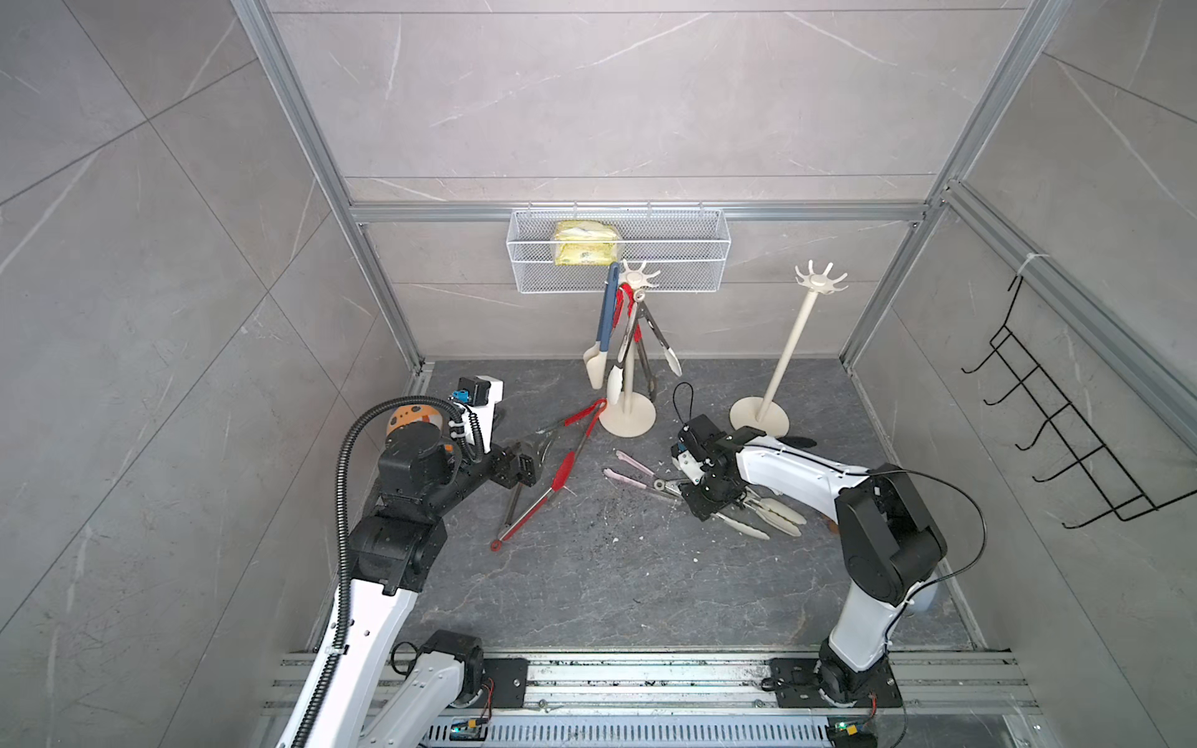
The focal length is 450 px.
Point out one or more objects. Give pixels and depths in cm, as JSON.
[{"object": "white wire mesh basket", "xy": [574, 250], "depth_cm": 87.3}, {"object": "yellow packet in basket", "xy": [570, 230], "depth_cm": 85.6}]
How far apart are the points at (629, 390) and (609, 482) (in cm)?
21.2
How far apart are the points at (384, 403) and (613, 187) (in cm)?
64.6
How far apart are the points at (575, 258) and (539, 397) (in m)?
0.406
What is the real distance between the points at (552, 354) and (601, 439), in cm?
31.9
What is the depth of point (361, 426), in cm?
46.2
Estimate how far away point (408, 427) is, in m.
0.500
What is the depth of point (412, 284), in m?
1.110
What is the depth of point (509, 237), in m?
0.871
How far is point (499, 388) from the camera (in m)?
0.570
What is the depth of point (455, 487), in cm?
53.8
